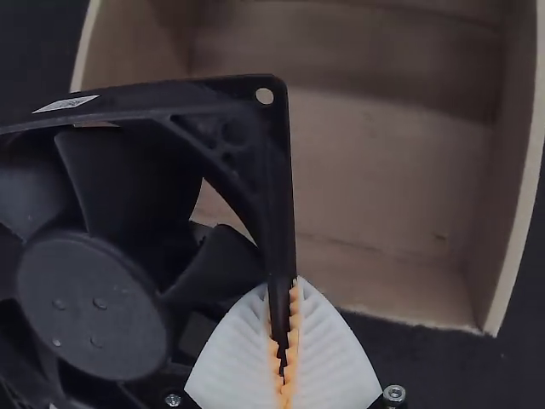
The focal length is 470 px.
<question>Looking at this photo, is the surface at (318, 239) farther from the camera than the surface at (504, 145)? Answer in JSON.</question>
<answer>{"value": true}</answer>
<question>How far away from the viewer does the box @ (357, 170) sit in centimeters? Answer in JSON.</question>
<answer>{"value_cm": 23.0}</answer>
<question>Tell me if the surface at (473, 219) is farther away than the surface at (512, 96). Answer in JSON.</question>
<answer>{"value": true}</answer>
<question>Please tell me whether the surface at (473, 129) or the surface at (531, 184) is farther from the camera. Answer in JSON.</question>
<answer>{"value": "surface at (473, 129)"}</answer>
<question>What's the straight distance from the surface at (318, 239) over to the box @ (357, 170) in centimeters? Answer in JSON.</question>
<answer>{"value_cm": 4.0}</answer>
<question>In this picture, how far from the camera is the surface at (402, 237) in centimeters? Answer in JSON.</question>
<answer>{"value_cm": 22.6}</answer>
<question>Now find how far the surface at (473, 219) is from the surface at (504, 145). (Unit: centimeters) Answer in JSON.</question>
<answer>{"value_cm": 5.4}</answer>
